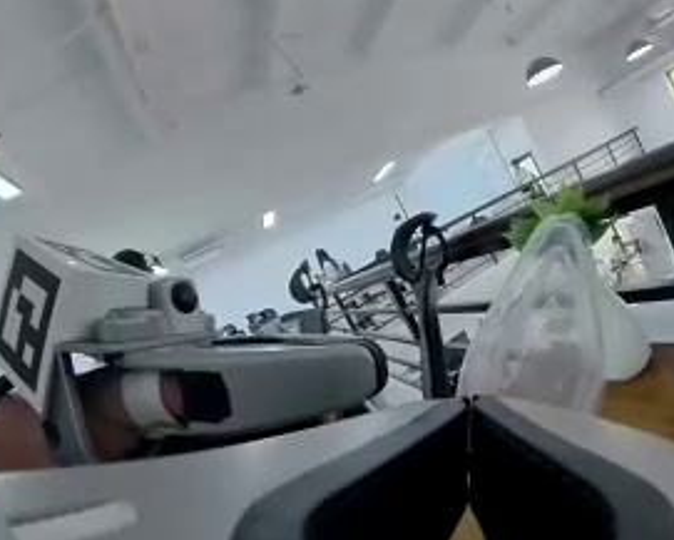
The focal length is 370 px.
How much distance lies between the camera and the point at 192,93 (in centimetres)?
458.5

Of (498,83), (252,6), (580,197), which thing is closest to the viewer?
(580,197)

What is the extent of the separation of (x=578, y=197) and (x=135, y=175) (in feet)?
19.397

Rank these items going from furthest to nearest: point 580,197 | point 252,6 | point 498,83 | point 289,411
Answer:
point 498,83 > point 252,6 > point 580,197 > point 289,411

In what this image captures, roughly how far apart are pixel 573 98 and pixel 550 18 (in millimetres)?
1462

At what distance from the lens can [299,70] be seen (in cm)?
485.2

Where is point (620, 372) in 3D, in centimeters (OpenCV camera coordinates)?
(41.7, 17.5, 46.2)

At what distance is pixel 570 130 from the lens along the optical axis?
514.0 cm

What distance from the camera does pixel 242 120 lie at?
5.281 metres

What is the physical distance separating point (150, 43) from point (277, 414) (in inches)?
156.19

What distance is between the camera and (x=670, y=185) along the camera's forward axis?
40.6 cm

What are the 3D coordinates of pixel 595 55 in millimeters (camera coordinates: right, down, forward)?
(4495, -3963, 5042)

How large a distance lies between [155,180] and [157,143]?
540 mm

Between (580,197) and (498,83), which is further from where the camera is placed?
(498,83)

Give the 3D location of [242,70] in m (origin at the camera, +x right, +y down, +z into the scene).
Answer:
(-1.319, -2.440, 4.578)

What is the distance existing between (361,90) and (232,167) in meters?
2.173

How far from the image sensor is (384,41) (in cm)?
487.7

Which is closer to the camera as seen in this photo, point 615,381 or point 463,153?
point 615,381

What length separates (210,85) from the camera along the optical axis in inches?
180.84

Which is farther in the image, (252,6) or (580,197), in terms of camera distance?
(252,6)

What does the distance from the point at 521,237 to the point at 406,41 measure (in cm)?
562.0

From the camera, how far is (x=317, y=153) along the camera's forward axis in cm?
547.5

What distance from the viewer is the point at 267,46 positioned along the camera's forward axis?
13.770ft
